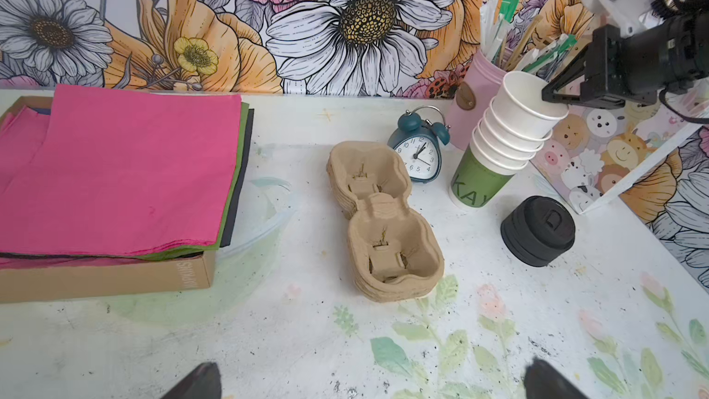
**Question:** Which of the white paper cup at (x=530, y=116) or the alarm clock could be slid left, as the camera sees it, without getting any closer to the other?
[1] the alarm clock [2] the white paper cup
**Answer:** [1] the alarm clock

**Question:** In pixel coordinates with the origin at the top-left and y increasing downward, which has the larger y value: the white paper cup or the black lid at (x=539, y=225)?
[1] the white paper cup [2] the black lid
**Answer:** [2] the black lid

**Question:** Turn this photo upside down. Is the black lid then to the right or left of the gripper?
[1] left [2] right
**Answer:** [1] left

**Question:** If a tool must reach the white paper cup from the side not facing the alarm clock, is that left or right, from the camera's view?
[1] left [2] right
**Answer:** [2] right

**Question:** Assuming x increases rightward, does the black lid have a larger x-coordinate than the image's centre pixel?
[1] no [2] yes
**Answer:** [2] yes

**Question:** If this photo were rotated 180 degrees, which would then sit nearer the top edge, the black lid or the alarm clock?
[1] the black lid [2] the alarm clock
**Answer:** [1] the black lid

